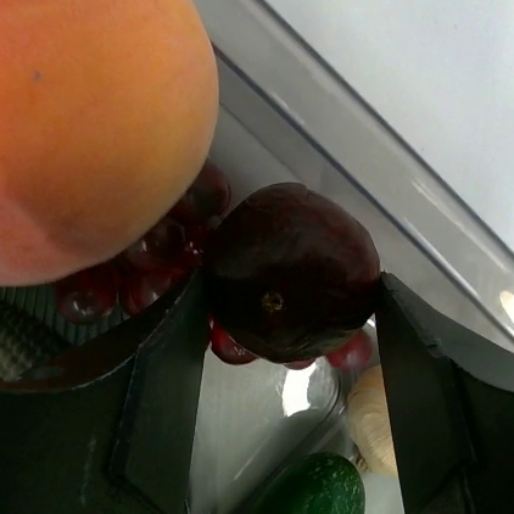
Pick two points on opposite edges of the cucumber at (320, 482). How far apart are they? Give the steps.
Real size ~ 3.9 cm
Opposite edges: (271, 482), (362, 482)
Size in the image = 362 - 271 = 91 px
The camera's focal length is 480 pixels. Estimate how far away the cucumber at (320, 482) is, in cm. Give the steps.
Depth = focal length * real size / size in the image = 480 * 3.9 / 91 = 20.6 cm
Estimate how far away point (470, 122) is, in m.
0.21
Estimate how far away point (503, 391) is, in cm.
6.1
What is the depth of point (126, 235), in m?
0.10
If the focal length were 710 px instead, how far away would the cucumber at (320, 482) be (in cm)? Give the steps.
Depth = focal length * real size / size in the image = 710 * 3.9 / 91 = 30.4 cm
